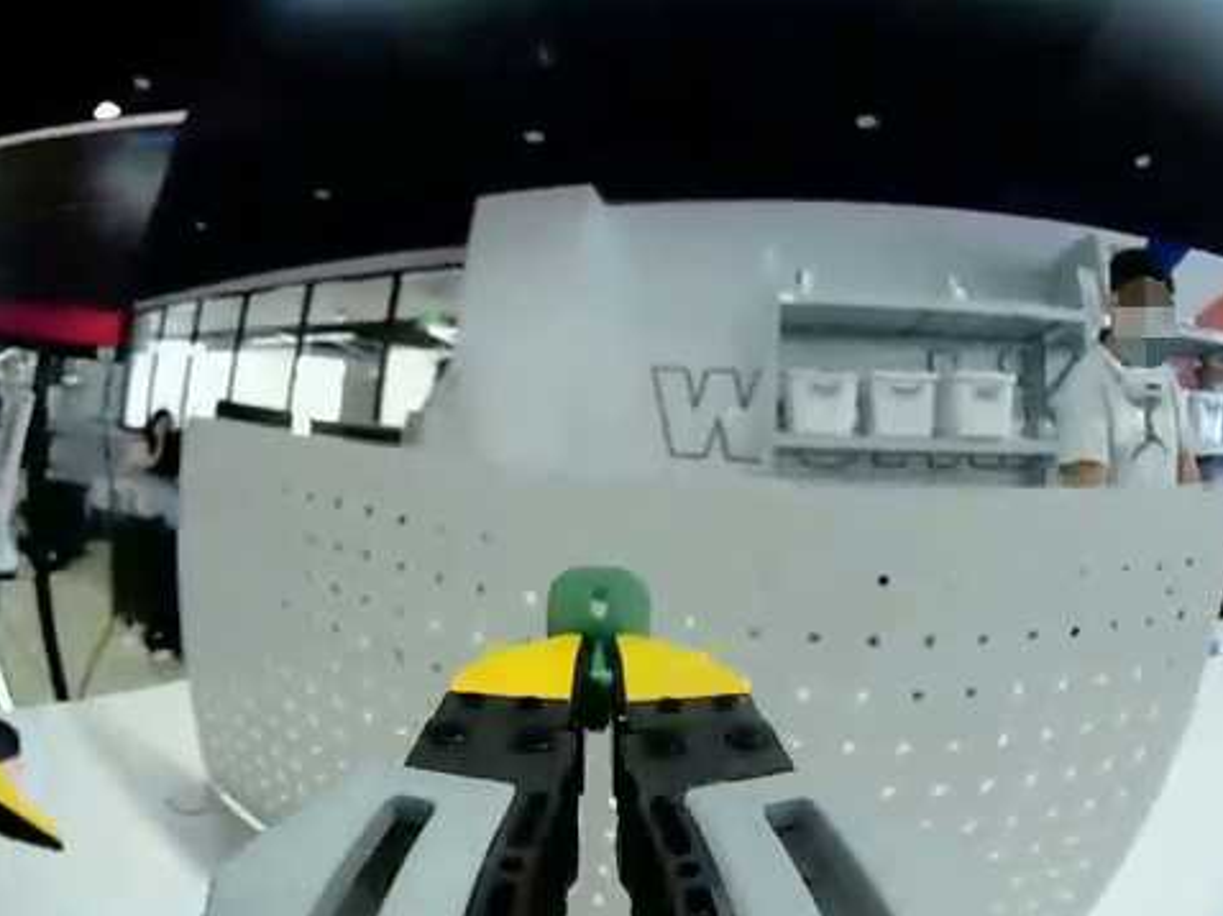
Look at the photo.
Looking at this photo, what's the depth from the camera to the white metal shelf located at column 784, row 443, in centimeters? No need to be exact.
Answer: approx. 196 centimetres
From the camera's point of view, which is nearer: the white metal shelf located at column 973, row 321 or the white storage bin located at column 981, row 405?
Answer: the white storage bin
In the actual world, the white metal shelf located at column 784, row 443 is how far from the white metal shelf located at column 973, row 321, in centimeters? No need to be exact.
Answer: approx. 104 centimetres
